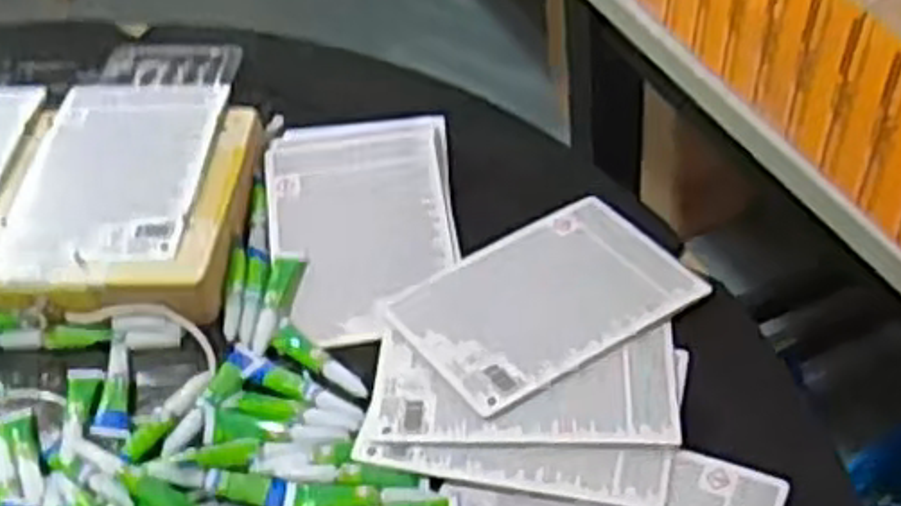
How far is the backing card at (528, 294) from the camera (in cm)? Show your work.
Endpoints: (384, 321), (710, 286)
Actual size: about 19.8 cm
Size in the image = sqrt((710 - 384)^2 + (321 - 286)^2) = 328 px
Focal length: about 1130 px
Depth = focal length * actual size / size in the image = 1130 * 19.8 / 328 = 68.2 cm
